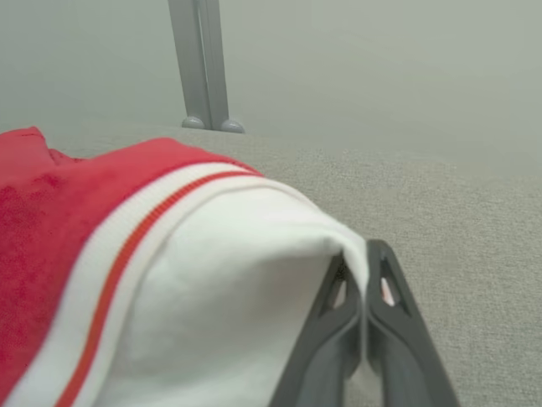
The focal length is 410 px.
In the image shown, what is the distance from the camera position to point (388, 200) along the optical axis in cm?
29.5

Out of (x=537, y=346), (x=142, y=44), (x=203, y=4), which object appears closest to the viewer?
(x=537, y=346)

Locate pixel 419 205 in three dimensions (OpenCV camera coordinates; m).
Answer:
(0.108, 0.001, 0.290)

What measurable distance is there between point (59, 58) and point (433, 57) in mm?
590

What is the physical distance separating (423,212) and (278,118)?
0.453 m

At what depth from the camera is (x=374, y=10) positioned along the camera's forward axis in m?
0.570

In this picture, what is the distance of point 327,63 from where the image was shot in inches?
24.69

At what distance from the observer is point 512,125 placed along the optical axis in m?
0.604

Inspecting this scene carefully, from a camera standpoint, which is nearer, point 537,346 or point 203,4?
point 537,346

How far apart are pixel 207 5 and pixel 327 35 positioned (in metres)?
0.177

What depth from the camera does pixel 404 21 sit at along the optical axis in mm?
567

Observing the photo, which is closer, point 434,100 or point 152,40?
point 434,100

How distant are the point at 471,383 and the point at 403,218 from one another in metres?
0.123

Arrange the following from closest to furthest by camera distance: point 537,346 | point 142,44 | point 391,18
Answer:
1. point 537,346
2. point 391,18
3. point 142,44

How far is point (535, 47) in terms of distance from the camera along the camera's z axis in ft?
1.765

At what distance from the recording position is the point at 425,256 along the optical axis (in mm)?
242

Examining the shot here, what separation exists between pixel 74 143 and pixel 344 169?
22.1 cm

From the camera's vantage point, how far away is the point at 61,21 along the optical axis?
69.9 centimetres

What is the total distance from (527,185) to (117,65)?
0.638 metres

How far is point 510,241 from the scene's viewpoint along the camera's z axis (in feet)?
0.837

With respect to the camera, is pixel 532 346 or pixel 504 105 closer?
pixel 532 346

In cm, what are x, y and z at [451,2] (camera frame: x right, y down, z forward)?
(24.4, -27.5, 53.8)

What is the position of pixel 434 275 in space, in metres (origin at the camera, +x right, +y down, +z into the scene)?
(0.095, 0.042, 0.229)
